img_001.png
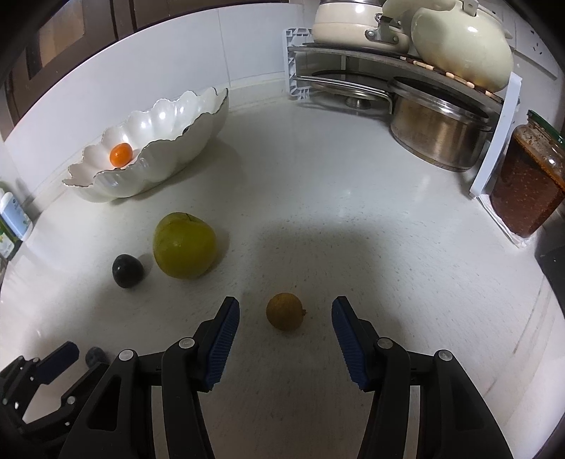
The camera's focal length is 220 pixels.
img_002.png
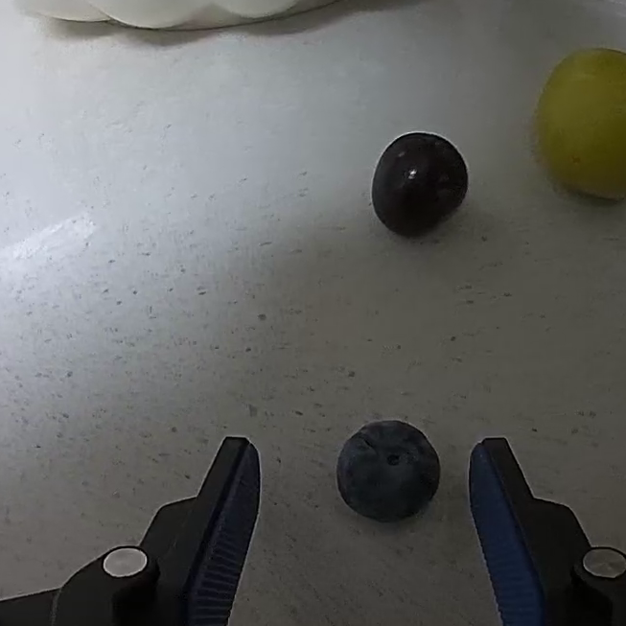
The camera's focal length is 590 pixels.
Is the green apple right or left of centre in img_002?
right

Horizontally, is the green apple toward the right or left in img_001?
left

